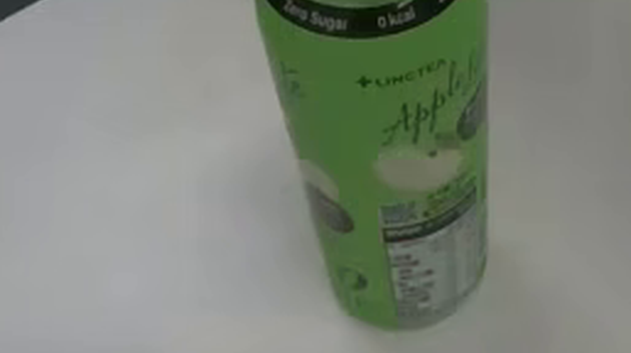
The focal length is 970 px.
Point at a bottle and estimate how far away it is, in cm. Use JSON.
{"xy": [374, 30], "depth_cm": 23.8}
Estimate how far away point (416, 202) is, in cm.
29.6
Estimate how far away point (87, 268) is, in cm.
39.4
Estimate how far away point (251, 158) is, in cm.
42.2
